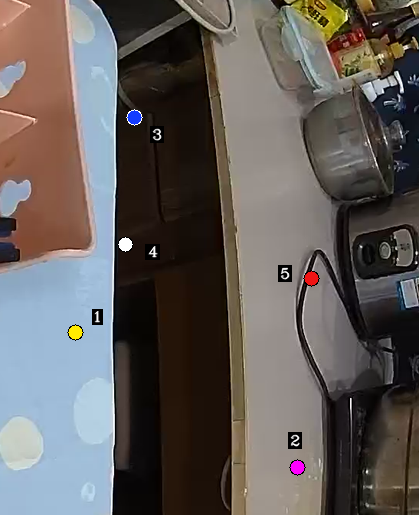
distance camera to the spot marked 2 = 52.0 centimeters.
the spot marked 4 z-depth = 75.0 centimeters.
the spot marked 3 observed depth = 77.5 centimeters.
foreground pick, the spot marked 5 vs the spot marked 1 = The spot marked 1.
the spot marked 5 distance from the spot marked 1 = 39.2 centimeters.
